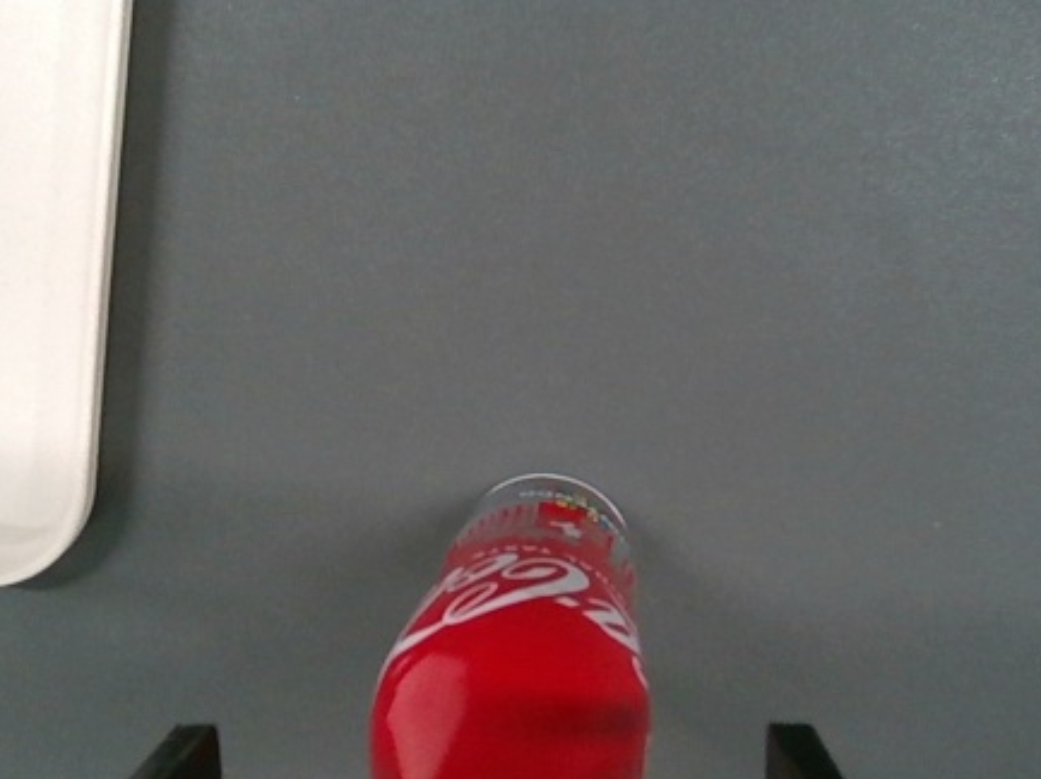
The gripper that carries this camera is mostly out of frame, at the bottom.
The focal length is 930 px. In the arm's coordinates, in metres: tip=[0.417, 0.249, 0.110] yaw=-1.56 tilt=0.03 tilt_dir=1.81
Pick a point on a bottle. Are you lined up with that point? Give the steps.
Bottle: at (510, 748)
Going straight down, the gripper lands at: (484, 742)
Offset right in the image ≈ 0.006 m
Offset up in the image ≈ 0.006 m
Image right, in the arm's axes = (cos(yaw), sin(yaw)) = (cos(-1.56), sin(-1.56)) = (0.011, -1.000)
Image up, in the arm's axes = (-sin(yaw), cos(yaw)) = (1.000, 0.011)
Move = offset right × image right + offset up × image up = 0.006 × (0.011, -1.000) + 0.006 × (1.000, 0.011) = (0.006, -0.006) m
New position = tip + move = (0.417, 0.249) + (0.006, -0.006) = (0.423, 0.243) m
Length of the move = √(0.006² + (-0.006)²) = 0.008 m
Lined up (within 0.02 m)? 0.008 < 0.02, so yes
